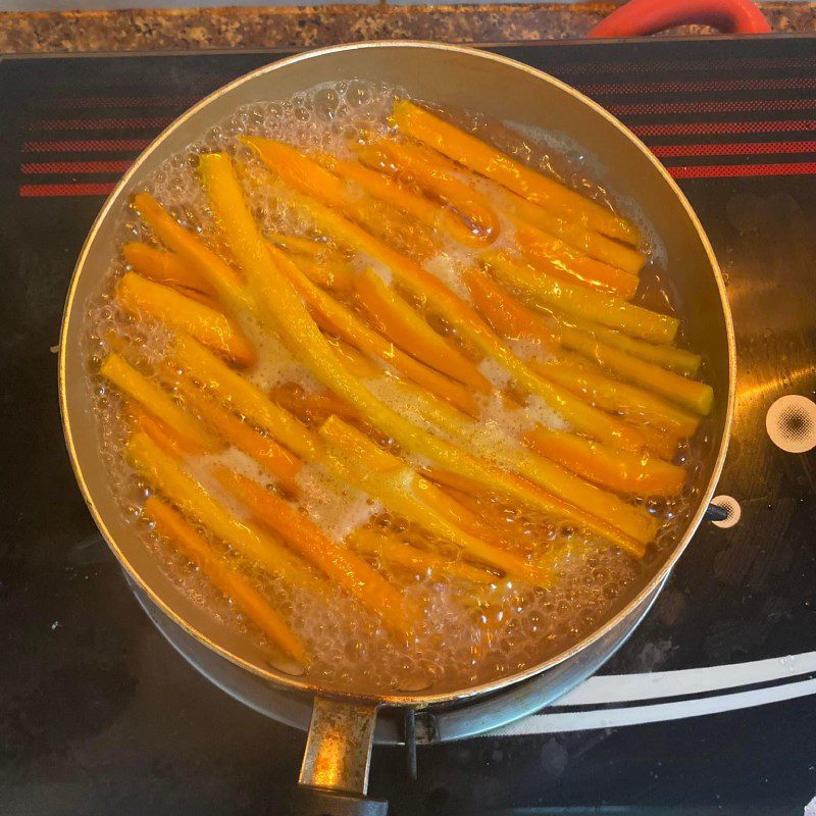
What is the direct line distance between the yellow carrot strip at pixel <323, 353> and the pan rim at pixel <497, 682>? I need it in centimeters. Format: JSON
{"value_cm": 11.3}

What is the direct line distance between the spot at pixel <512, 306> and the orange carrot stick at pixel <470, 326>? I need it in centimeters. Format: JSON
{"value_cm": 1.8}

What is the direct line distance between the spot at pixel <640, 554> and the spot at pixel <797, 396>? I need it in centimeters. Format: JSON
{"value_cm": 8.8}

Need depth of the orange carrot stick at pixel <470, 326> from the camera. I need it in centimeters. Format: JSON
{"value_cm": 35.3}

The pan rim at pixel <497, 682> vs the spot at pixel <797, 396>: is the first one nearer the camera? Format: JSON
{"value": true}

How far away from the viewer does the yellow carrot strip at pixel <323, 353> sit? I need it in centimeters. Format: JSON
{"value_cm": 34.5}

